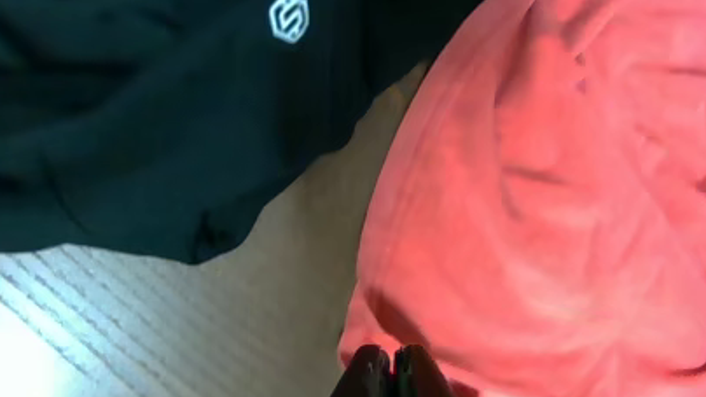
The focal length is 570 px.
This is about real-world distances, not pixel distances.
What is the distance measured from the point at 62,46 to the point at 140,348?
0.128 m

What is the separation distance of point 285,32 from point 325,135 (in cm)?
4.6

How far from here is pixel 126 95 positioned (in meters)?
0.225

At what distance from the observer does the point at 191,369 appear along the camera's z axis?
258 mm

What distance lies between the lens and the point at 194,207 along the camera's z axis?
23.4 centimetres

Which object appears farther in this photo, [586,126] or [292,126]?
[586,126]

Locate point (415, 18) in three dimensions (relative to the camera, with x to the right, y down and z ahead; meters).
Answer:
(0.030, -0.087, 0.269)

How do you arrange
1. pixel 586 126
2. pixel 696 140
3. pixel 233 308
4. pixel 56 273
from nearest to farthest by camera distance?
pixel 56 273 → pixel 233 308 → pixel 586 126 → pixel 696 140

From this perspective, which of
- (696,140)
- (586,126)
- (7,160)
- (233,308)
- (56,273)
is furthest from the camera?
(696,140)

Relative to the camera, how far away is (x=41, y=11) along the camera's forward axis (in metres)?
0.225

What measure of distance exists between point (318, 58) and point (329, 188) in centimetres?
6.4

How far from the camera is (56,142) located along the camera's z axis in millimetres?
224

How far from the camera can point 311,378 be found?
0.897ft

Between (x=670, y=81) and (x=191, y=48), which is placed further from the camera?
(x=670, y=81)

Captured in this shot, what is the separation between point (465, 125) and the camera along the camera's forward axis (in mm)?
272

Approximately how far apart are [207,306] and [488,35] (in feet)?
0.605

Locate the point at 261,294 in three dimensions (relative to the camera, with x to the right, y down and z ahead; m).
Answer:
(-0.041, 0.043, 0.265)

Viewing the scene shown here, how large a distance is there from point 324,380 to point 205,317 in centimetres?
6.4

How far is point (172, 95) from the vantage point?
0.229 meters

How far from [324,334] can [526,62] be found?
167 mm

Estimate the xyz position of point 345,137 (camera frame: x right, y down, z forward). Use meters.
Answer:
(-0.003, -0.028, 0.255)

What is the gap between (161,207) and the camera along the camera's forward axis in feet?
0.755
